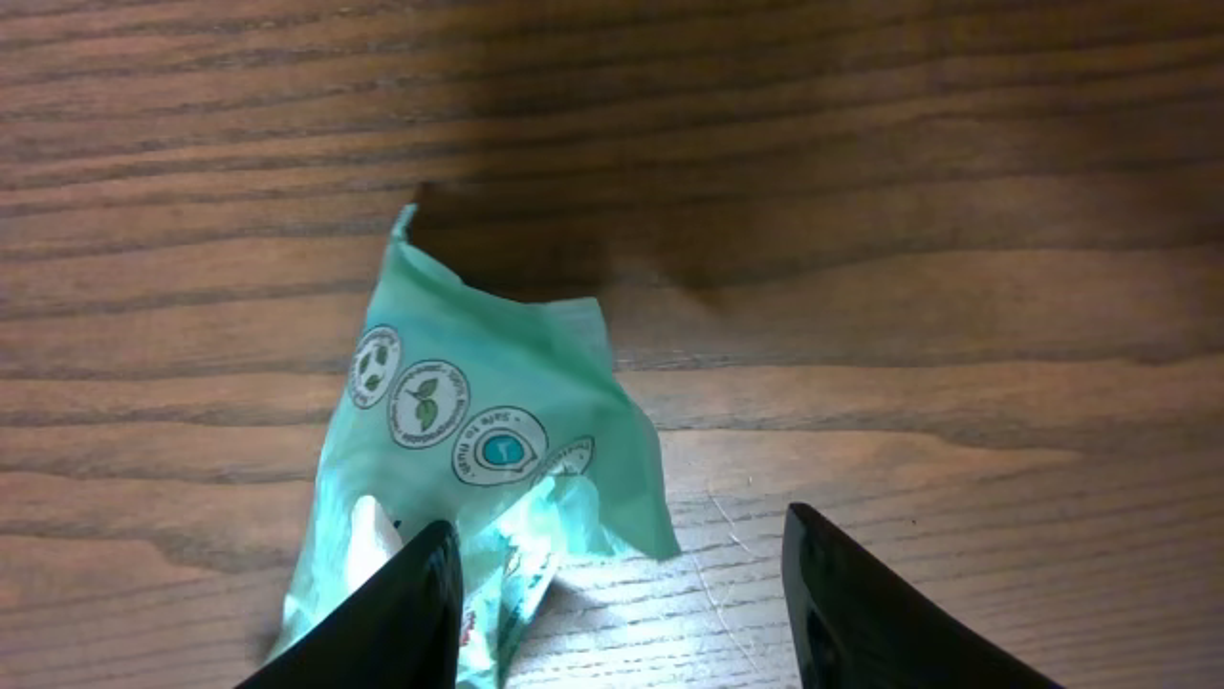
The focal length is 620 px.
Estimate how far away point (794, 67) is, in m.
0.12
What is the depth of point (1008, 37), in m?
0.12
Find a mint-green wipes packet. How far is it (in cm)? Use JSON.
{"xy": [490, 433], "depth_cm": 9.6}
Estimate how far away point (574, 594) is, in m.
0.14
